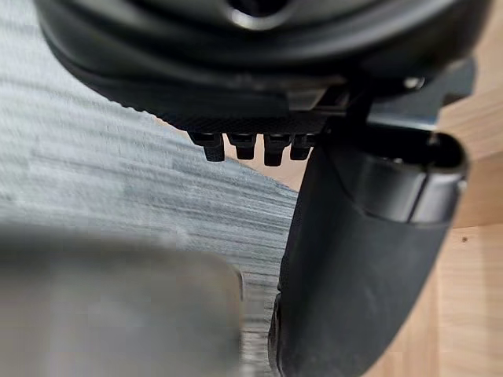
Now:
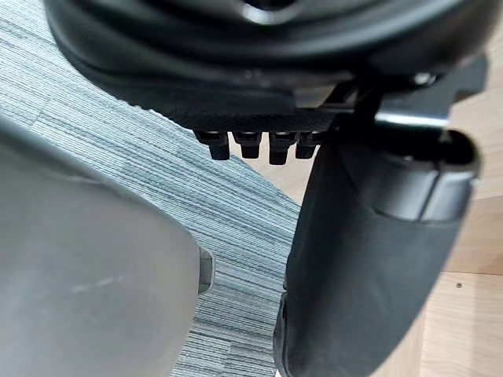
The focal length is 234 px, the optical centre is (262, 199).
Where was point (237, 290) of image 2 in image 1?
[255, 284]
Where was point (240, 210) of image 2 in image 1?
[244, 209]
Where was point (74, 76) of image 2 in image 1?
[57, 111]
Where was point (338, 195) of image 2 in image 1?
on the gripper
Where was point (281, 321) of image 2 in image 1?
on the gripper
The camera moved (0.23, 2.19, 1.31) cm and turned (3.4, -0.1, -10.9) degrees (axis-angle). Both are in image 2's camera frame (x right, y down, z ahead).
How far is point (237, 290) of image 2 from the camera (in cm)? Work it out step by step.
In image 1: (255, 284)
Lens distortion: small
With the camera's turn undone = (255, 284) rotated by (-3.4, 0.1, 10.9) degrees = (238, 297)
Shift in y = 297 − 290 = 7 px, too small to triangulate
Depth by eye ≈ 50.8 cm
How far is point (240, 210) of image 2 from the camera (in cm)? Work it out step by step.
In image 1: (244, 209)
Lens distortion: small
With the camera's turn undone = (244, 209) rotated by (-3.4, 0.1, 10.9) degrees = (241, 219)
Shift in y = 219 − 210 = 9 px, too small to triangulate
Depth by eye ≈ 54.1 cm
